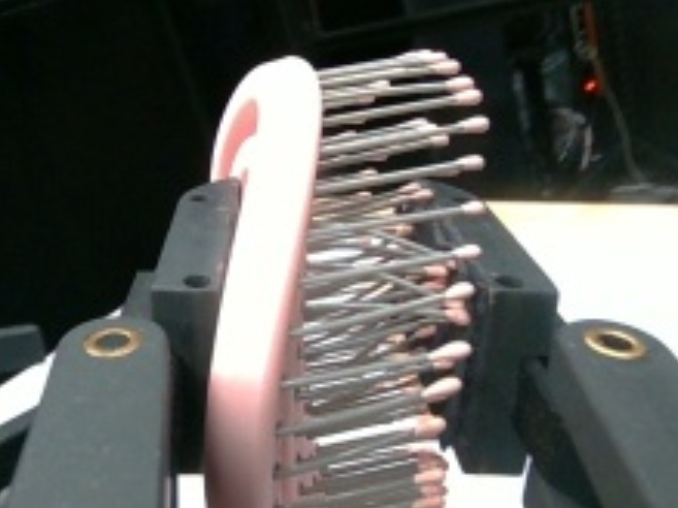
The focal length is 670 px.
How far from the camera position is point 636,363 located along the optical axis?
0.245ft

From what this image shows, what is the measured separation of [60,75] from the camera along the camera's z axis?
1.212 metres

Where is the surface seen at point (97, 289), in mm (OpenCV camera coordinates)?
(-488, 72, 1319)

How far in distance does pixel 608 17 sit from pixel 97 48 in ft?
4.476

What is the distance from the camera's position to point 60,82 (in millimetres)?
1213

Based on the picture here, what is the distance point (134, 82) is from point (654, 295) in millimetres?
1164

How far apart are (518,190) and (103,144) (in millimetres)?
1035

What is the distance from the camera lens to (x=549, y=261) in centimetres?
49.4

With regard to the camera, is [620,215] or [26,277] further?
[26,277]

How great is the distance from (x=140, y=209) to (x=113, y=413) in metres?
1.383

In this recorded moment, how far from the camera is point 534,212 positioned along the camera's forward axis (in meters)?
0.599

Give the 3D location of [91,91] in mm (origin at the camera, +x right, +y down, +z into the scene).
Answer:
(-487, -320, 1266)

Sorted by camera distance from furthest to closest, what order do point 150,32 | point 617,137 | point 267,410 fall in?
point 617,137 > point 150,32 > point 267,410

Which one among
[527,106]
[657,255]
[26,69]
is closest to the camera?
[657,255]

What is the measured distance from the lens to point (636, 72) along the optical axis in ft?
6.033

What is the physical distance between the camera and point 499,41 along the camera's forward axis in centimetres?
163.1

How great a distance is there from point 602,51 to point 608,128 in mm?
219

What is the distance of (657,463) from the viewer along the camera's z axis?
6.1cm

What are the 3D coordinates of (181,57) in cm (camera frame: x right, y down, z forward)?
(-34.5, -42.9, 142.0)

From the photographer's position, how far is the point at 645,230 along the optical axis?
51.2 cm

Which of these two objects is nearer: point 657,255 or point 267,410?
point 267,410

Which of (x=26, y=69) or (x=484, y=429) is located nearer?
(x=484, y=429)

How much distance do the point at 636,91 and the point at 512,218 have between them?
147.8 cm
